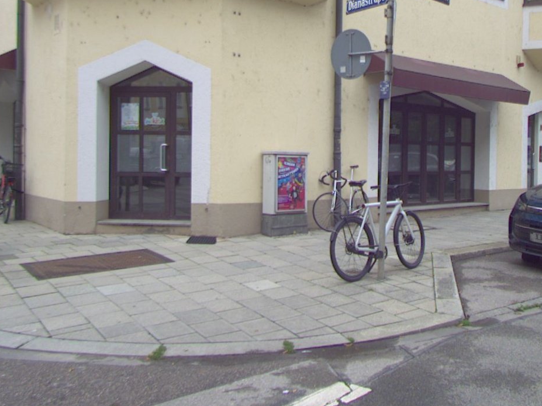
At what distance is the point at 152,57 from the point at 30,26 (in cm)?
340

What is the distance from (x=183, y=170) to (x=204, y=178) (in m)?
0.65

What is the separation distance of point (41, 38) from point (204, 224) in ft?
14.9

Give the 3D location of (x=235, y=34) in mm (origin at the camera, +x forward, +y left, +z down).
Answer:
(9115, 568, -2570)

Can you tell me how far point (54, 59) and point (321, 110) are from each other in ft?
15.2

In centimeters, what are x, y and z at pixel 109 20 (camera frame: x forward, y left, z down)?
(926, 256, -281)

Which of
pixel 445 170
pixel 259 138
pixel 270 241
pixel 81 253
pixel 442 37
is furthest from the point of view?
pixel 445 170

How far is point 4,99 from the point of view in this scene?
13.8m

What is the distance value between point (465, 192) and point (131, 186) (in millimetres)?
8043

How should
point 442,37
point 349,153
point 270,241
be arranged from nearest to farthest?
point 270,241, point 349,153, point 442,37

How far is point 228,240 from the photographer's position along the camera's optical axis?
8.89 metres

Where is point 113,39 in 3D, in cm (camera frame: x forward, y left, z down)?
(927, 249, -251)

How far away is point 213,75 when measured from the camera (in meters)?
9.08

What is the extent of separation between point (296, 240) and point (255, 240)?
64 cm

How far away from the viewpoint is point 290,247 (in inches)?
336

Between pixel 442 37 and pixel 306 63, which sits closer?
pixel 306 63

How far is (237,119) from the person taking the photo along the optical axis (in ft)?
30.4

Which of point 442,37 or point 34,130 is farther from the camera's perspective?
point 442,37

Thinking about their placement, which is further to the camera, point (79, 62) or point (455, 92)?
point (455, 92)

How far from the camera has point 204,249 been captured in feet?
26.8

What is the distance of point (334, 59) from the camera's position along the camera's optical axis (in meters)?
7.20

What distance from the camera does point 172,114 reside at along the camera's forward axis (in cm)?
965

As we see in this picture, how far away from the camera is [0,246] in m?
8.50
